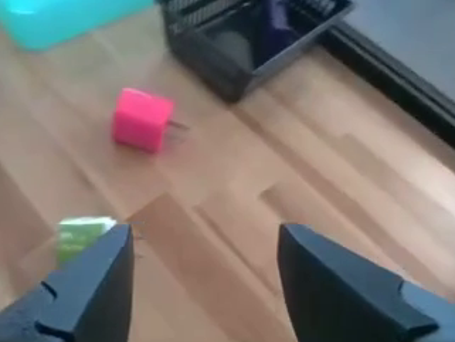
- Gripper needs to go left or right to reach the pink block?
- Left
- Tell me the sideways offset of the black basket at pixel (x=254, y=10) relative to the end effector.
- Right by 73 millimeters
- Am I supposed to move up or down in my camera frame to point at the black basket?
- Up
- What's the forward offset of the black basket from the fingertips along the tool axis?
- 391 millimeters
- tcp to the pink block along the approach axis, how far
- 229 millimeters
